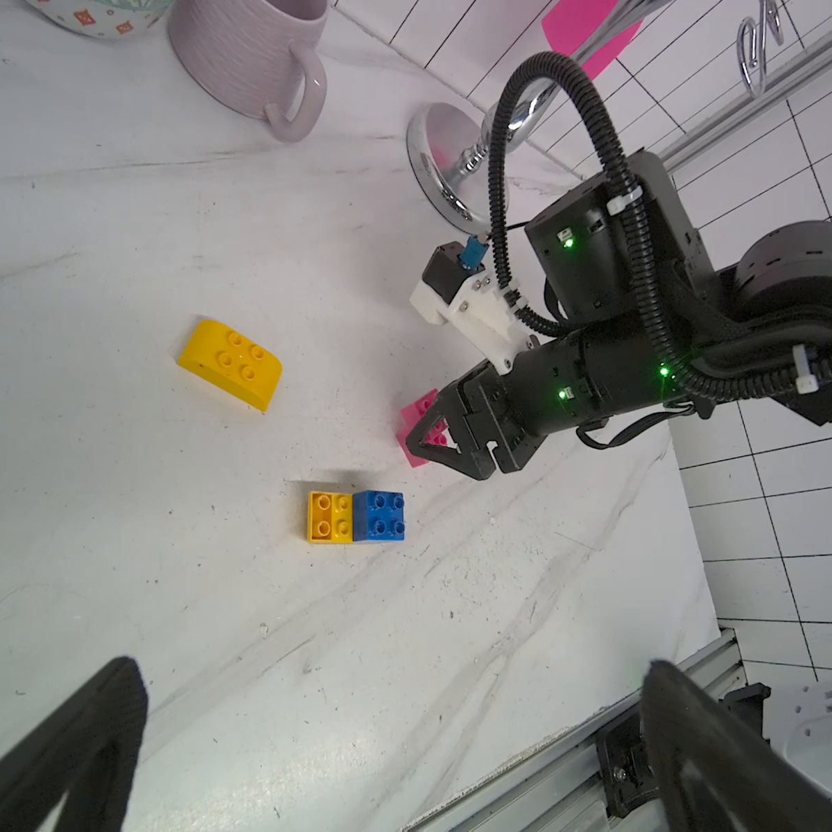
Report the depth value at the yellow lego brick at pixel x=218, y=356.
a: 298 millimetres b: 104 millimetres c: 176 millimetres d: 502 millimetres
a

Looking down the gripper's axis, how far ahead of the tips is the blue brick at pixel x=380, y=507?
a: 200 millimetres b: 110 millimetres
a

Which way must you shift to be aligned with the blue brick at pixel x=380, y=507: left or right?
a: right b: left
b

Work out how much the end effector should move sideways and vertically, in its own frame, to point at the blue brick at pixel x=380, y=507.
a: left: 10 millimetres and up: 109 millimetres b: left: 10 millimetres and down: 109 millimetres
b

